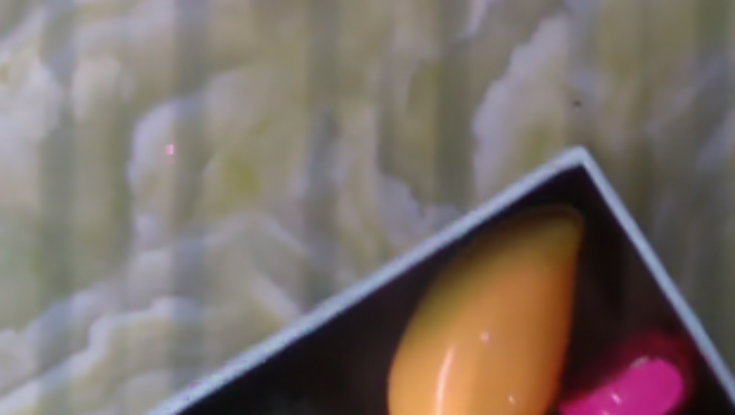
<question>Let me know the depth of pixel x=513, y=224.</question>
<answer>304 mm</answer>
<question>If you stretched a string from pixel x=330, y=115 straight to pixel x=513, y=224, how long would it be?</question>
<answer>66 mm</answer>
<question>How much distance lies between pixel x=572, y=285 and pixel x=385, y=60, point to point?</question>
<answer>88 mm</answer>
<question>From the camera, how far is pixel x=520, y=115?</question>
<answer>318 mm</answer>
